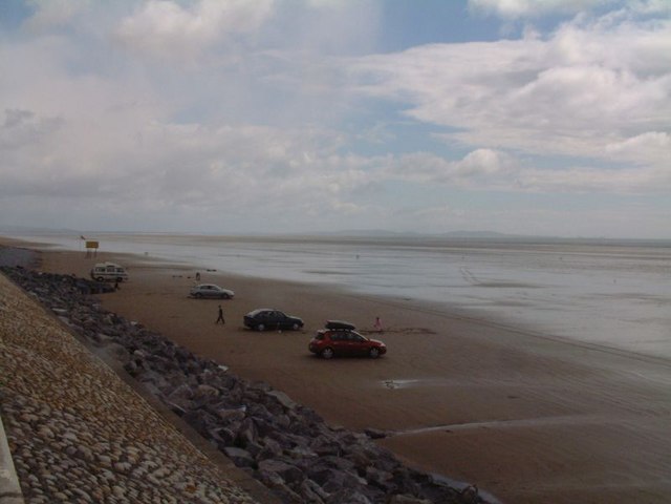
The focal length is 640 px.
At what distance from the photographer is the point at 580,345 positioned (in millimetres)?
30828

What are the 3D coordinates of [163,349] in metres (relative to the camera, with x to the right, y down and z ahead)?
(-6.00, 3.38, 22.33)

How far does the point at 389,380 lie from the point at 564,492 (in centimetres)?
962

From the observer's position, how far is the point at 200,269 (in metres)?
74.9

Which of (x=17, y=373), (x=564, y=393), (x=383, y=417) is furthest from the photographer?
(x=564, y=393)

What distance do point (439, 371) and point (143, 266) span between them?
194 ft

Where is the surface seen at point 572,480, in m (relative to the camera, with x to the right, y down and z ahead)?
(5.04, 4.84, 13.61)

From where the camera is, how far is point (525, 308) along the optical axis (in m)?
44.7

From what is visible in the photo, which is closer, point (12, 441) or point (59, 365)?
point (12, 441)

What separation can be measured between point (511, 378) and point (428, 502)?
13.2 meters

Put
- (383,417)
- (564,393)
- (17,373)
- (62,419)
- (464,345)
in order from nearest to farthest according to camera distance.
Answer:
1. (62,419)
2. (17,373)
3. (383,417)
4. (564,393)
5. (464,345)

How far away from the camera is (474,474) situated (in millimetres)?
13766

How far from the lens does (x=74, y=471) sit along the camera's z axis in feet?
24.2

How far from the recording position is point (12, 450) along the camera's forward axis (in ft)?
23.7

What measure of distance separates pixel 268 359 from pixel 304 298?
21.8 metres

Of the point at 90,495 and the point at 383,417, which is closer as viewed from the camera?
the point at 90,495

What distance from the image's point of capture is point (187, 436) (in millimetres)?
11250

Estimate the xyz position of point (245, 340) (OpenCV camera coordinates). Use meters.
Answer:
(-4.02, 3.97, 28.78)

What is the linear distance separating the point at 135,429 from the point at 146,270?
61725 millimetres

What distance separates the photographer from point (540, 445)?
15641 millimetres

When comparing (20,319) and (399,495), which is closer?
(399,495)

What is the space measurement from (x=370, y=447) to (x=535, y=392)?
31.2 ft

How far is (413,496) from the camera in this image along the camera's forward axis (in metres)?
11.5
